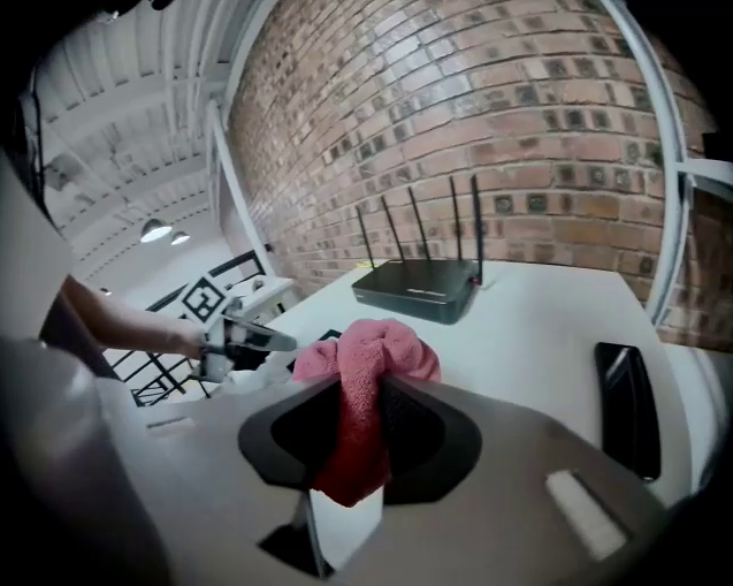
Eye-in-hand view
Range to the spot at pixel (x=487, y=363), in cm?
about 18.8 cm

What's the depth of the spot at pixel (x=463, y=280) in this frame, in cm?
about 28.9 cm

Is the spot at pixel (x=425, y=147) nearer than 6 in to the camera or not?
no

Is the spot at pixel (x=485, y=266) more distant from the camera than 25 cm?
yes

